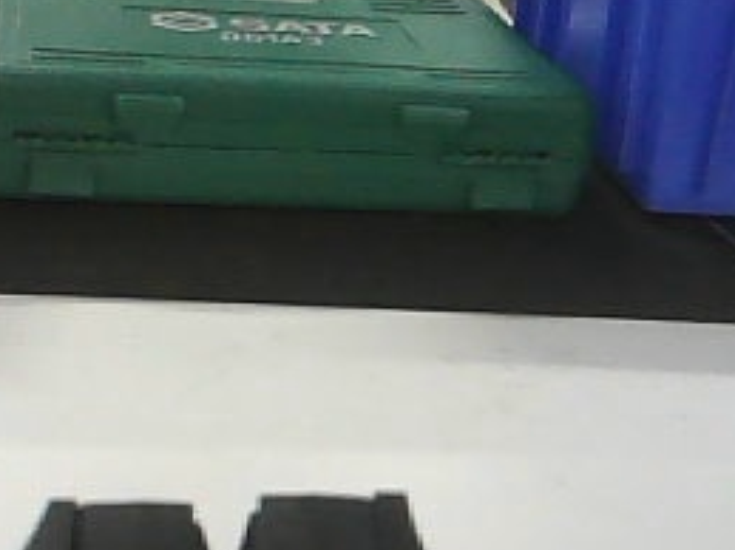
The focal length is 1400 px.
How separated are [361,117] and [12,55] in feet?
0.630

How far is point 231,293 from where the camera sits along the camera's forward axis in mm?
752

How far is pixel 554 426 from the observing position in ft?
2.177

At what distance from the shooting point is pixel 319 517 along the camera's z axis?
10.9 cm

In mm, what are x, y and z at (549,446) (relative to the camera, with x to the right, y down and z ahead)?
(81, 77, 645)

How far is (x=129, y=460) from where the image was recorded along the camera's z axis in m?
0.587

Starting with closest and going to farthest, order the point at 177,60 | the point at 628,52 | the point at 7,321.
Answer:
the point at 7,321 < the point at 177,60 < the point at 628,52

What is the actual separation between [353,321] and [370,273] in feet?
0.122

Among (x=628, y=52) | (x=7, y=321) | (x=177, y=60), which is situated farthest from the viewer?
(x=628, y=52)

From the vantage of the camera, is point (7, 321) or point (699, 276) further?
point (699, 276)

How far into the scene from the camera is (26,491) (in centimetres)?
55.5

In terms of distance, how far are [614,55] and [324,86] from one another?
20.0 cm

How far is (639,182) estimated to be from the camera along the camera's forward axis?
0.830 metres

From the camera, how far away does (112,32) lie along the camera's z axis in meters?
0.806

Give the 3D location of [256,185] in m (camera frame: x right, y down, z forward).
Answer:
(-0.061, -0.049, 0.768)

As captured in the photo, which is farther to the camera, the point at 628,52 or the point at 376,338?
the point at 628,52

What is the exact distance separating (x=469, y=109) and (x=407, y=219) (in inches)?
2.79

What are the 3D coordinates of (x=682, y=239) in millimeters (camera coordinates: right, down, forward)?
(177, -20, 820)

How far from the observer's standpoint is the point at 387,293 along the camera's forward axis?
76.7cm

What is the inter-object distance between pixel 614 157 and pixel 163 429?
1.187 ft

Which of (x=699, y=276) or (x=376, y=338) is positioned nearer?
(x=376, y=338)

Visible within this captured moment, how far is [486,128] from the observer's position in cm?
77.9

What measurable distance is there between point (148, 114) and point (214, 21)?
0.145m
